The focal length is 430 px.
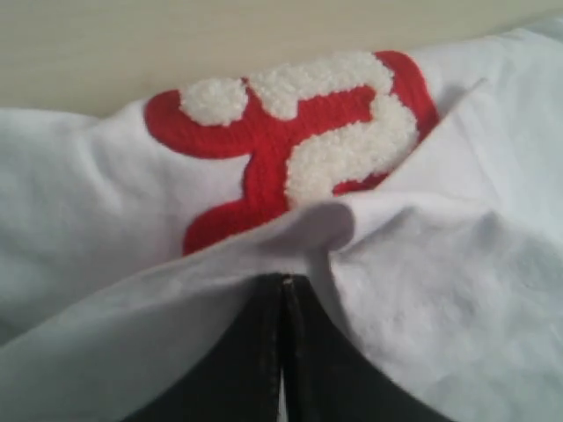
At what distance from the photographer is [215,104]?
124mm

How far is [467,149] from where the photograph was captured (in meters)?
0.150

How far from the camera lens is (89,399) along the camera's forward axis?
0.114 metres

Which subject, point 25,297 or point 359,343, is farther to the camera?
point 359,343

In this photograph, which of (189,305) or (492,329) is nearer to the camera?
(189,305)

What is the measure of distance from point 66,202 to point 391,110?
99 mm

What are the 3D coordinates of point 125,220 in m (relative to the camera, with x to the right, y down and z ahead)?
(-0.041, 0.008, 0.115)

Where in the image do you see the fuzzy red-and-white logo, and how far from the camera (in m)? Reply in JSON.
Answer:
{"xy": [299, 140], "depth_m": 0.125}

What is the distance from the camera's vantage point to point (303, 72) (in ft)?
0.439

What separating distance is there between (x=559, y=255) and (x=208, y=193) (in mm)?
122

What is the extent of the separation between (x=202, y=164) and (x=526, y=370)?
13.0 centimetres

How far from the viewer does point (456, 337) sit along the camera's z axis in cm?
14.4

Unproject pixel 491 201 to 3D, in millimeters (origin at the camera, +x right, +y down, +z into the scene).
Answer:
(73, 3, 151)

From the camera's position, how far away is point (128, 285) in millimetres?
112

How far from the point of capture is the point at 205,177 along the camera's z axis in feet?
0.386

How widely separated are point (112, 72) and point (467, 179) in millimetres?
132

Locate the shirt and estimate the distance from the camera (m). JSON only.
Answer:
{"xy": [456, 290], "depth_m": 0.144}

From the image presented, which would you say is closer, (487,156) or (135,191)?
(135,191)

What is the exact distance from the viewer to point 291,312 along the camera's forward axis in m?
0.094
